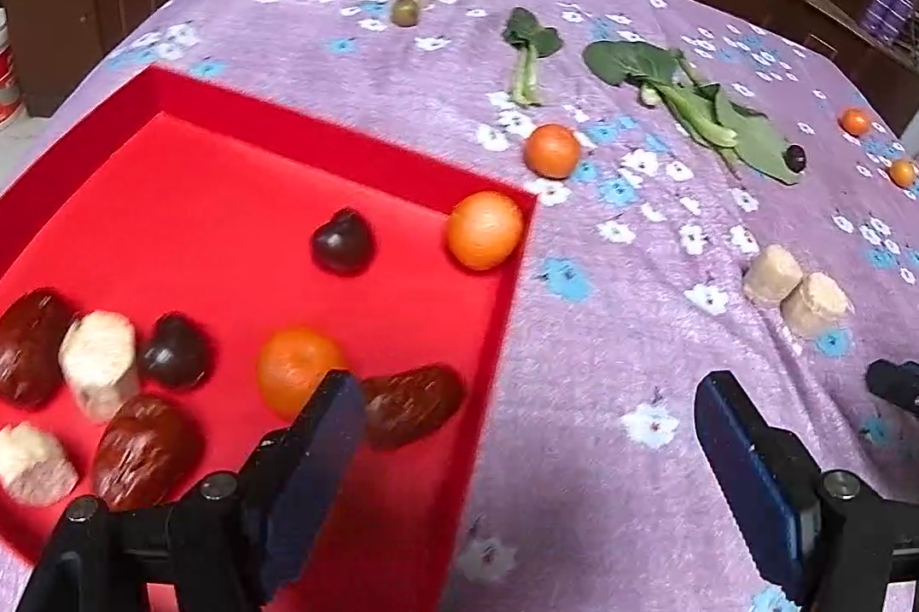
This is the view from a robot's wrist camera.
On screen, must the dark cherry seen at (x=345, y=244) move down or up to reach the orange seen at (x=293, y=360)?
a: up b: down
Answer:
b: down
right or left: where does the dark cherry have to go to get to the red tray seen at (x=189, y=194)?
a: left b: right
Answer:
a: left
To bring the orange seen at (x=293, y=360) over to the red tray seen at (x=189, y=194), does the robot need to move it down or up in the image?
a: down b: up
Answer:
b: up
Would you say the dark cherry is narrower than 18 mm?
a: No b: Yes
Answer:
a: No
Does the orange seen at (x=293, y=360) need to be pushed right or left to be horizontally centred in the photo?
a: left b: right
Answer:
b: right
